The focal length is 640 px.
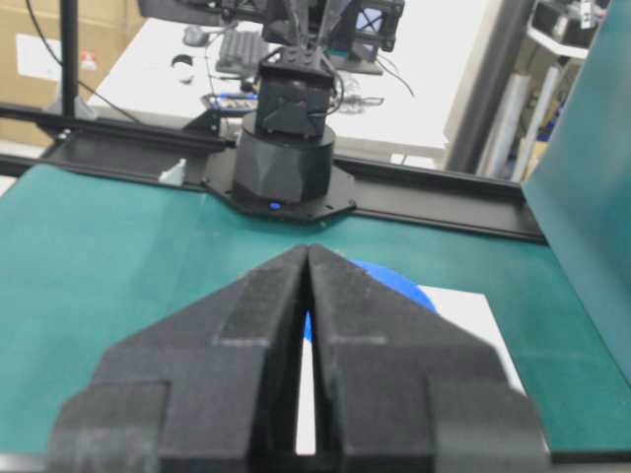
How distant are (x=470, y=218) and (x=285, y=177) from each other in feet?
0.955

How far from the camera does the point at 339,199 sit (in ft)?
2.614

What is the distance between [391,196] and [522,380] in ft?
1.149

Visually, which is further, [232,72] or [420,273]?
[232,72]

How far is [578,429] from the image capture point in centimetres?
55.7

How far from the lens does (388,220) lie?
0.816 m

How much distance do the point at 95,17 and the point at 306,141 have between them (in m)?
1.558

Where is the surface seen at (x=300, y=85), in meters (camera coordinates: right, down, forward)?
(-0.011, -0.163, 0.650)

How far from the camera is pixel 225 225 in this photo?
72.4 cm

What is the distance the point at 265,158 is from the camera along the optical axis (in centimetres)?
70.8

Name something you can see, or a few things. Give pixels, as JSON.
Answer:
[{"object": "blue gear", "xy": [403, 285]}]

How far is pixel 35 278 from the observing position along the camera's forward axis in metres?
0.574

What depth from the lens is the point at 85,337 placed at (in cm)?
52.4

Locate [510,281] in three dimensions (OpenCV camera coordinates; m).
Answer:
(0.233, 0.042, 0.752)

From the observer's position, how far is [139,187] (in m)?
0.753

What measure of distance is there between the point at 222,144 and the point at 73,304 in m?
0.384

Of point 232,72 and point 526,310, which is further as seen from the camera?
point 232,72

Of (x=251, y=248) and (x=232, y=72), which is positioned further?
(x=232, y=72)
